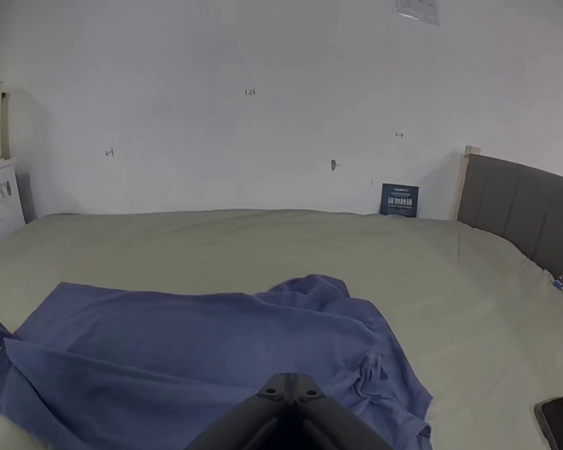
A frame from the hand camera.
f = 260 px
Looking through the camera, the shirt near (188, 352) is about 12.7 inches away.
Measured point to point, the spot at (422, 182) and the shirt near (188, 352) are 44.1 inches apart.
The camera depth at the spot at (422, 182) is 41.8 inches.
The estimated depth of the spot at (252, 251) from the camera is 25.3 inches.
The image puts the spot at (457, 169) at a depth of 40.5 inches.
